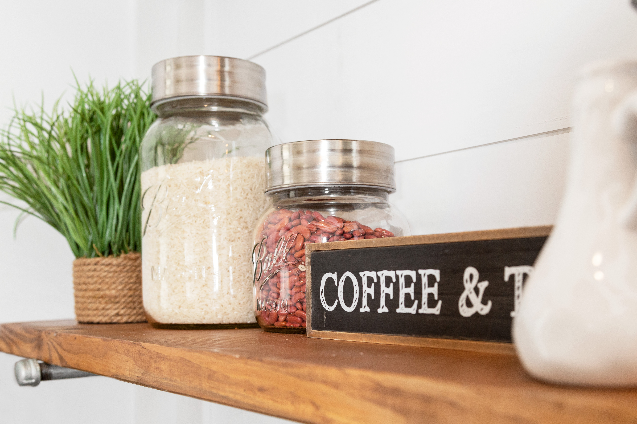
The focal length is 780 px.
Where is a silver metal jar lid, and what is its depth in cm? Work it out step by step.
Position in the image: (330, 164)
Edges: (267, 165), (393, 164)
Size in pixels = sqrt((393 - 267)**2 + (165 - 164)**2) = 126 px
Physical size ~ 10.3 cm
Depth = focal length * physical size / size in pixels = 780 * 10.3 / 126 = 63.8 cm
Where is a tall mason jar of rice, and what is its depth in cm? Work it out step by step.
Position in the image: (203, 191)
Edges: (193, 327), (211, 56)
Size in pixels = sqrt((211 - 193)**2 + (327 - 56)**2) = 272 px
Physical size ~ 25.3 cm
Depth = focal length * physical size / size in pixels = 780 * 25.3 / 272 = 72.6 cm
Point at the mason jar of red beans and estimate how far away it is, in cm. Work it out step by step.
Position in the image: (317, 216)
Edges: (256, 317), (365, 142)
Size in pixels = sqrt((365 - 256)**2 + (317 - 142)**2) = 206 px
Physical size ~ 17.1 cm
Depth = focal length * physical size / size in pixels = 780 * 17.1 / 206 = 64.7 cm
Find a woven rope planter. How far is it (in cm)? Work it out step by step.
Position in the image: (108, 289)
Edges: (73, 285), (141, 292)
Size in pixels = sqrt((141 - 73)**2 + (292 - 285)**2) = 68 px
Physical size ~ 7.2 cm
Depth = focal length * physical size / size in pixels = 780 * 7.2 / 68 = 82.6 cm
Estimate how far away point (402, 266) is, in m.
0.554
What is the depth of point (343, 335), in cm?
58.6
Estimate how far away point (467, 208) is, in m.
0.719
